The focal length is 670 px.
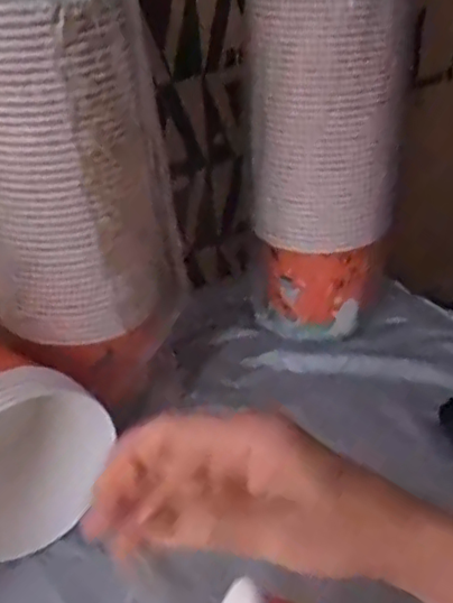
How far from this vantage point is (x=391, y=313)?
89.9 cm

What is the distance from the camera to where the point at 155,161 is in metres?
0.579

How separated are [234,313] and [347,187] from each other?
0.228 m

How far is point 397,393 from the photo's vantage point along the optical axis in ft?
2.623

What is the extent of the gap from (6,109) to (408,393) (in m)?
0.542

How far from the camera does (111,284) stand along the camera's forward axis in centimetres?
62.0

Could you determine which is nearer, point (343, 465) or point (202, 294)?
point (343, 465)

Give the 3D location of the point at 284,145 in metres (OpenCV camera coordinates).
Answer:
(0.064, -0.171, 0.750)

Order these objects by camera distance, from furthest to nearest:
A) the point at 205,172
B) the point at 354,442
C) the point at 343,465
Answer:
the point at 205,172
the point at 354,442
the point at 343,465

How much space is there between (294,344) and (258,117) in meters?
0.281

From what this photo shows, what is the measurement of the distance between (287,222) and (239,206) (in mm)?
66

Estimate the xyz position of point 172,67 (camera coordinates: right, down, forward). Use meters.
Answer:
(-0.058, -0.249, 0.737)

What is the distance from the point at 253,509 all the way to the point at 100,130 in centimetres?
33.6

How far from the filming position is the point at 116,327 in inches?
25.68

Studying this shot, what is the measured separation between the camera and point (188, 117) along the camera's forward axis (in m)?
0.778

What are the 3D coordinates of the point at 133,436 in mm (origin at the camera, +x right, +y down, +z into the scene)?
(-44, 64, 315)

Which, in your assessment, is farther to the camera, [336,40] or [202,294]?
[202,294]

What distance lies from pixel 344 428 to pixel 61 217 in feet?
1.281

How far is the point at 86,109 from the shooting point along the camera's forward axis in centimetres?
51.1

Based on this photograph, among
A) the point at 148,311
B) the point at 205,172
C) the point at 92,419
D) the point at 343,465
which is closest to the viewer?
the point at 343,465

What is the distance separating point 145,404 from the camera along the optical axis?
71.3cm

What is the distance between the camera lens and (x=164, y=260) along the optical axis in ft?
2.110

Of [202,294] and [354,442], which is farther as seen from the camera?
[202,294]
